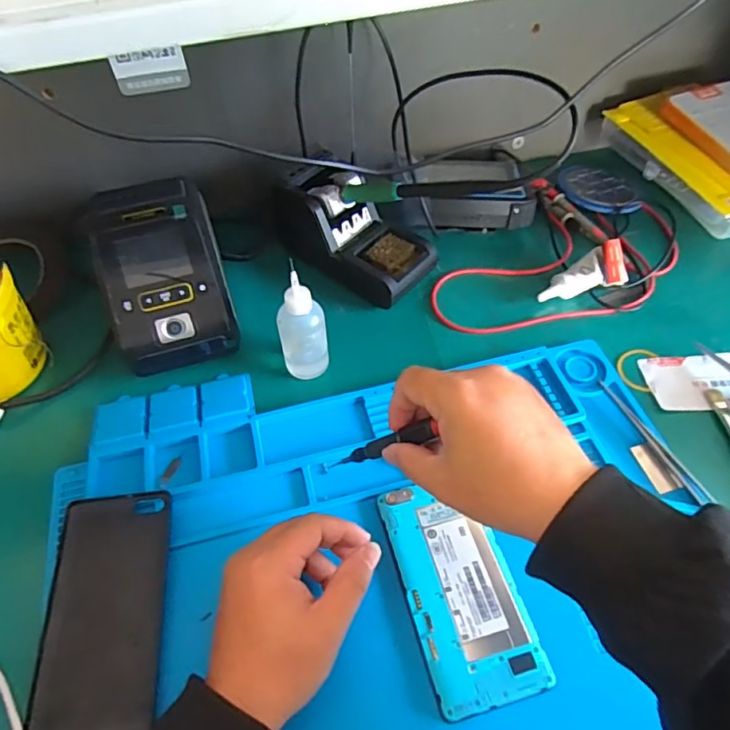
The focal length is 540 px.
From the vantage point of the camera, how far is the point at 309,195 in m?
0.486

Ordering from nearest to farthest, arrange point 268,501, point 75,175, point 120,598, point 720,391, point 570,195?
point 120,598 < point 268,501 < point 720,391 < point 75,175 < point 570,195

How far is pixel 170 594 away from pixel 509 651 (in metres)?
0.213

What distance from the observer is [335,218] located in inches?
19.48

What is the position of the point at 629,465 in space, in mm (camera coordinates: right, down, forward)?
(197, 75, 404)

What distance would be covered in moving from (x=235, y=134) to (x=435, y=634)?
46.4cm

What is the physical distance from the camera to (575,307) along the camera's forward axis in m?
0.507

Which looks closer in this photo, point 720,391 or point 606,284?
point 720,391

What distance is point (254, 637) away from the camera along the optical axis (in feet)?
0.897

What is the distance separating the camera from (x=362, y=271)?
1.625 feet

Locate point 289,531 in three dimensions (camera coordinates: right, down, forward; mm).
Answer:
(-43, 96, 310)

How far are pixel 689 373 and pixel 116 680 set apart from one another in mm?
475

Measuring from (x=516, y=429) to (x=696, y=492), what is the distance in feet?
0.696

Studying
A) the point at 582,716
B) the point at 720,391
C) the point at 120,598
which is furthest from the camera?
the point at 720,391

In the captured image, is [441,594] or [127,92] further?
[127,92]

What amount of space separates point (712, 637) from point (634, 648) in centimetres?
3.2

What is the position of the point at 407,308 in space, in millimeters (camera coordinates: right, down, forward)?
(39, -53, 500)

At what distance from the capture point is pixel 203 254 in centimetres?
42.7

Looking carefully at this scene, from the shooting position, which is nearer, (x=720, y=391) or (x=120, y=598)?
(x=120, y=598)

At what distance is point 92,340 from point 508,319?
39.0 centimetres

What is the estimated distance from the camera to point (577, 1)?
503mm

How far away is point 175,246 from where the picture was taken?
0.424m

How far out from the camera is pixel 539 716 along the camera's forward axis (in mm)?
310
